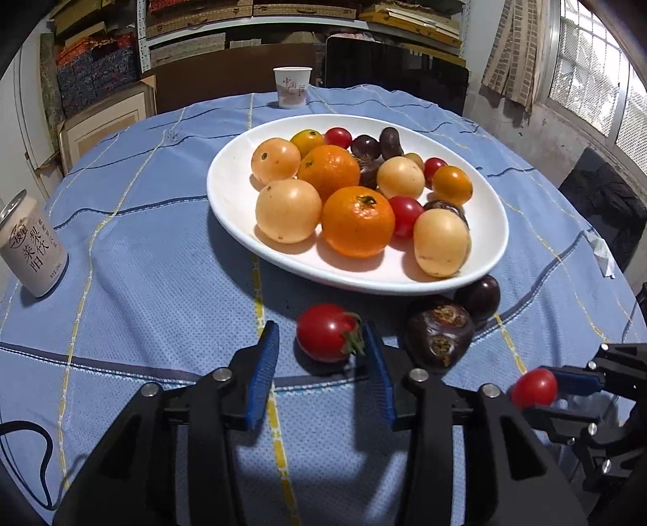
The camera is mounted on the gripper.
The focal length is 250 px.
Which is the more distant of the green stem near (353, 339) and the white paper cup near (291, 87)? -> Farther: the white paper cup
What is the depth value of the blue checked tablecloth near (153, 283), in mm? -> Somewhere near 142 mm.
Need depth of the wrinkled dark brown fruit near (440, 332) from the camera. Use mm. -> Somewhere near 113 mm.
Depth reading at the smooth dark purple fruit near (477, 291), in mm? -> Depth: 125 mm.
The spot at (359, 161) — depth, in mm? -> I'd say 196 mm.
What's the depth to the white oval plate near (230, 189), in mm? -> Looks like 175 mm.
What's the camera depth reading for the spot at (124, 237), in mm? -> 168 mm, roughly.
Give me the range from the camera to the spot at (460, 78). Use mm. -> About 1079 mm.
